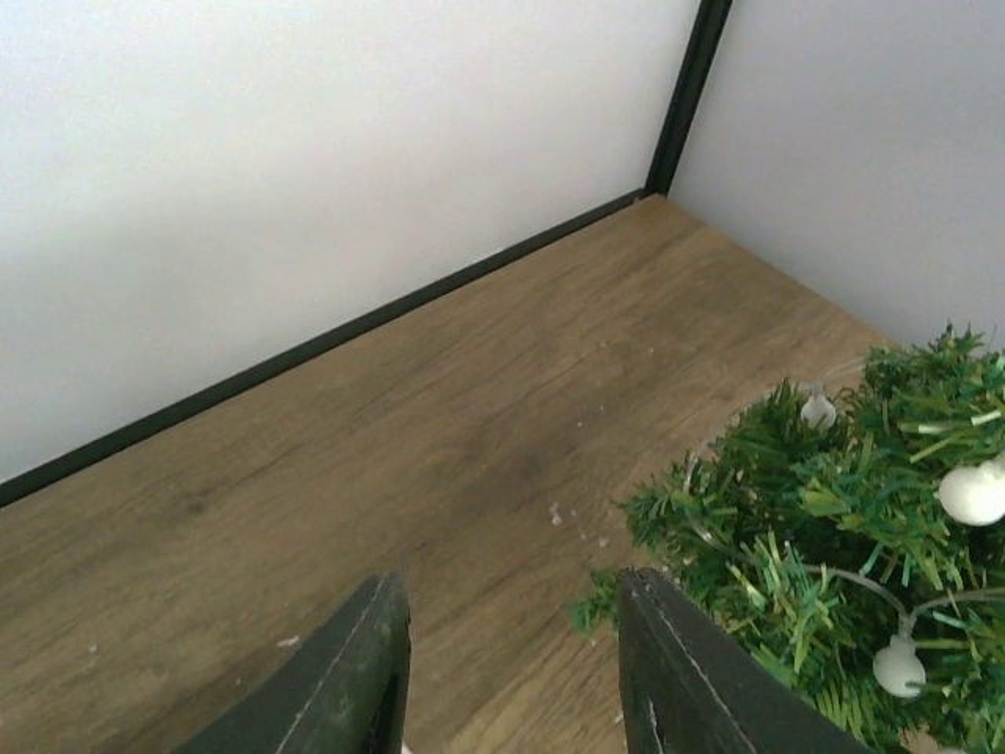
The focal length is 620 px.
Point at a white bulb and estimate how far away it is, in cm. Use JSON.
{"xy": [899, 668], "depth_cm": 19.7}
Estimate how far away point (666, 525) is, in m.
0.284
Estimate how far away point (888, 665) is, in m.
0.200
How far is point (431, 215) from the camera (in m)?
0.685
